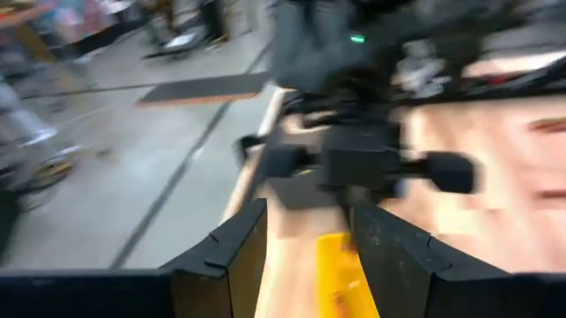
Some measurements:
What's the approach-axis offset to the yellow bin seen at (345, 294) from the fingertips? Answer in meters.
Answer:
The yellow bin seen at (345, 294) is 0.168m ahead.
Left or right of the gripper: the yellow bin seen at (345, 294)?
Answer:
Right, I think.
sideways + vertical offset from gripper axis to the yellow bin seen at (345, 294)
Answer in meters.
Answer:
It's 0.060m to the right and 0.208m down in the gripper's frame.
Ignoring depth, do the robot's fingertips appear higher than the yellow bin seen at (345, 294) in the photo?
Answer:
Yes.
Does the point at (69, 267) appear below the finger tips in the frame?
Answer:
Yes.
